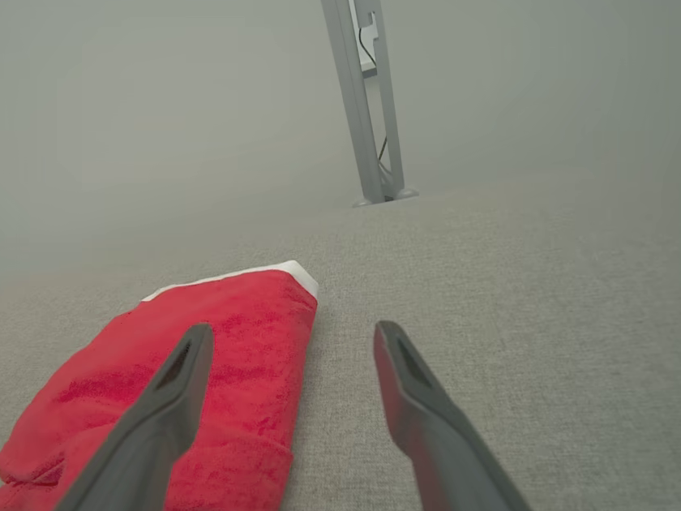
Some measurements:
Input: Pixel [191, 46] is how far from the camera in cm?
Output: around 59.0 centimetres
Input: Pixel [640, 229] is how far from the camera in cm?
Output: around 27.9 centimetres
Input: Pixel [363, 342] is how far from the camera in cm?
Output: around 23.5 centimetres
Input: Pixel [540, 30] is how far from the camera in cm?
Output: around 58.0 centimetres
